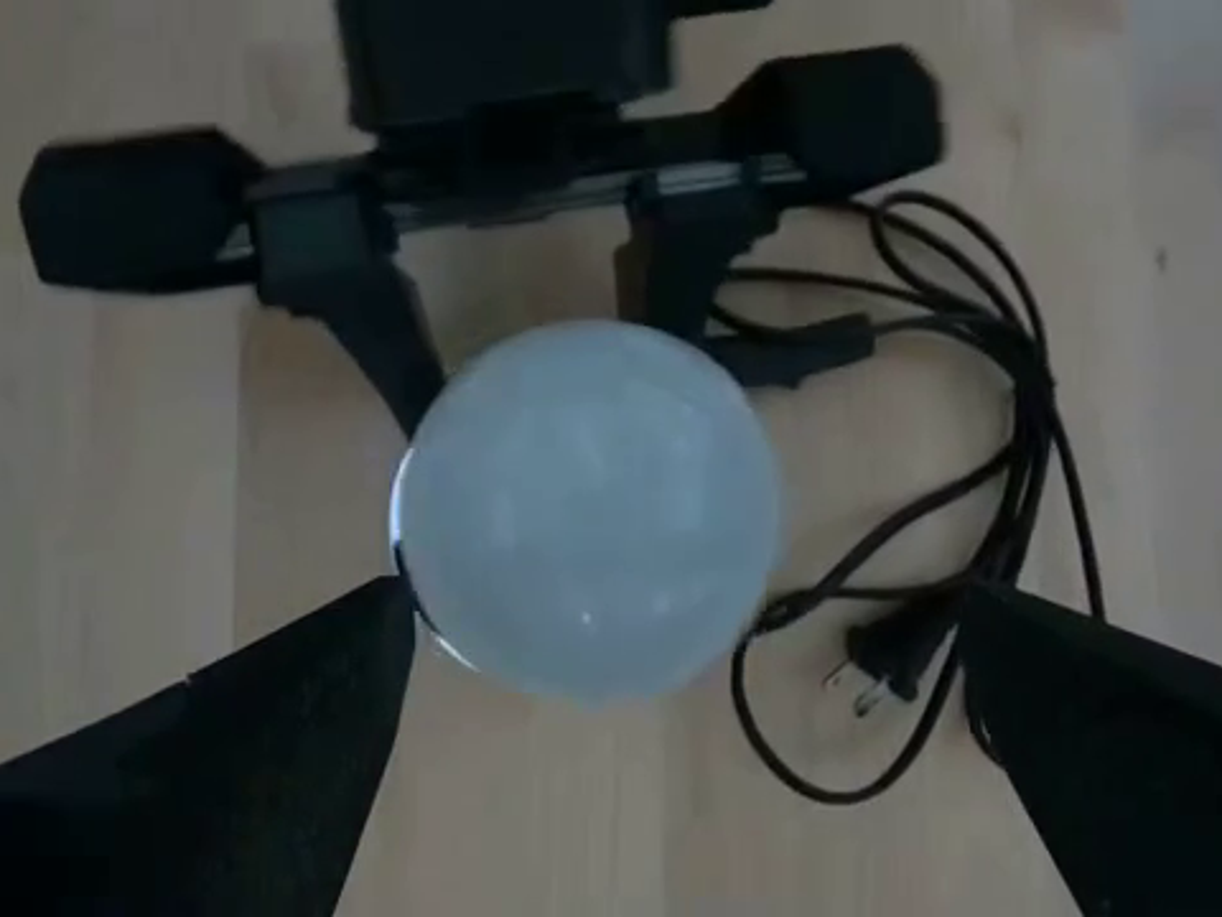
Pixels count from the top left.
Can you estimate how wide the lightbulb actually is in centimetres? ~6 centimeters
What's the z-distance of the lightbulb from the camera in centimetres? ~12 centimeters
